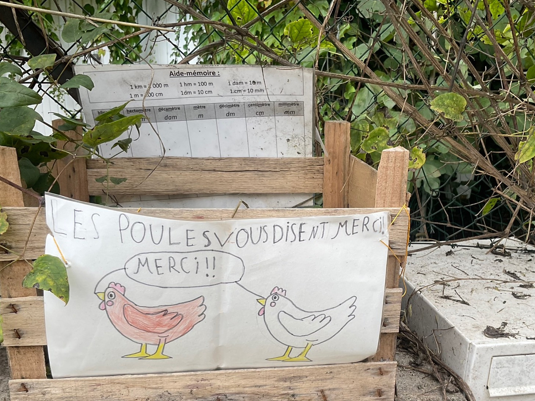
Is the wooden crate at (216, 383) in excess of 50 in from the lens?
No.

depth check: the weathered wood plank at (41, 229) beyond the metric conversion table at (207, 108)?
No.

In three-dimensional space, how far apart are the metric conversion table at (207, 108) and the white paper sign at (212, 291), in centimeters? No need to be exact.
I get 42 cm.

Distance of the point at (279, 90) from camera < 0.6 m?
No.

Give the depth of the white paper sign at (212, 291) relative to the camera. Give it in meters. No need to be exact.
The white paper sign at (212, 291) sits about 0.92 m away.

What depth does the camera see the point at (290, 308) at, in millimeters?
945 mm.

